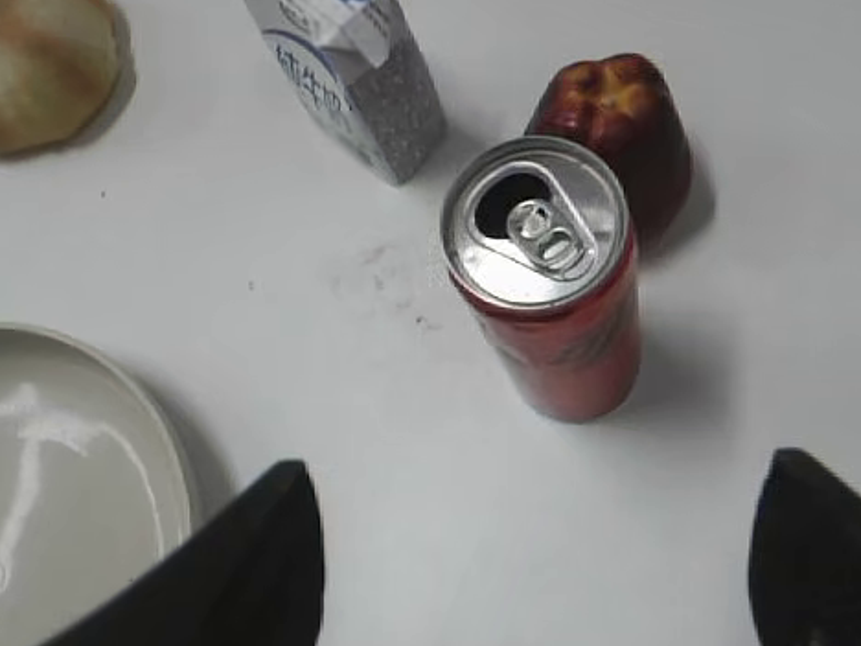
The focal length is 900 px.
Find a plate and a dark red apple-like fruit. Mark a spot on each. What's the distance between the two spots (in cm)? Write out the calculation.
Plate: at (72, 475), depth ≈ 38.2 cm
Dark red apple-like fruit: at (611, 107), depth ≈ 33.2 cm
Offset in the image plane ≈ 26.4 cm
Depth offset = 38.2 - 33.2 = 5.0 cm
Total distance = √(offset in the image plane² + depth offset²) = √(26.4² + 5.0²) = 26.9 cm
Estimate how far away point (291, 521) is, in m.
0.108
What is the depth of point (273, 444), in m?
0.382
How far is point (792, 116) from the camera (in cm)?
40.2
